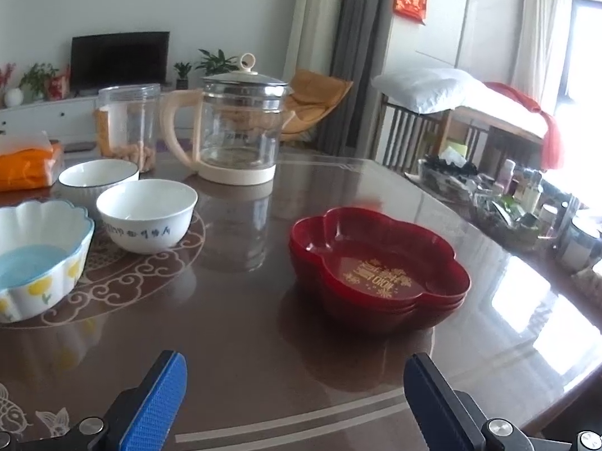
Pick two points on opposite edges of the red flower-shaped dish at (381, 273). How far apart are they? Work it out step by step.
Actual size ≈ 16.2 cm
Edge pixels: (289, 245), (463, 301)
Size in pixels = √((463 − 289)² + (301 − 245)²) = 183 px
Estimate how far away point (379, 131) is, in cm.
239.3
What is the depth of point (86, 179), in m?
0.417
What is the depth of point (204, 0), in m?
2.228
